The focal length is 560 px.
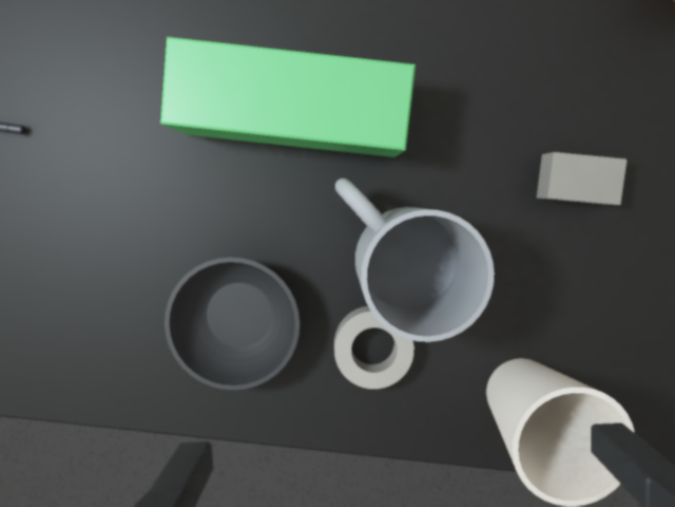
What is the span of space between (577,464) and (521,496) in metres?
1.122

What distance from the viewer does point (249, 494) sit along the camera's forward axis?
1329mm

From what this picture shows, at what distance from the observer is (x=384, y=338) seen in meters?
0.405

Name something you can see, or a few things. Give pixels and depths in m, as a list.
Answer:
- block (287, 97): 0.328 m
- mug (420, 268): 0.396 m
- cup (553, 430): 0.386 m
- bowl (232, 323): 0.398 m

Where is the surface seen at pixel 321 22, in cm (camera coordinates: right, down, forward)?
(-1.1, -15.7, 38.2)

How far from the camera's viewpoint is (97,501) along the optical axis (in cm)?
132.7

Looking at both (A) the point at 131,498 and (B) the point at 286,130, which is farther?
(A) the point at 131,498

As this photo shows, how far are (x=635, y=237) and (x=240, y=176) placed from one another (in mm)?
283

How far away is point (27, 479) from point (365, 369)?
1273mm

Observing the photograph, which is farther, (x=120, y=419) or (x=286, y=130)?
(x=120, y=419)

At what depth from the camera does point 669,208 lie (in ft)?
1.303

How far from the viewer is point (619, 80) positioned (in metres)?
0.388

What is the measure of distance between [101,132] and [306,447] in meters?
0.267

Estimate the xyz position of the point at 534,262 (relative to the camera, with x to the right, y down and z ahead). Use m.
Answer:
(0.140, 0.006, 0.400)

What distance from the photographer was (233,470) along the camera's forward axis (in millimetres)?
1323

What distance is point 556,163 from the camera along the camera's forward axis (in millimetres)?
373

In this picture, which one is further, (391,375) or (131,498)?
(131,498)

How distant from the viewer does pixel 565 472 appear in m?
0.346
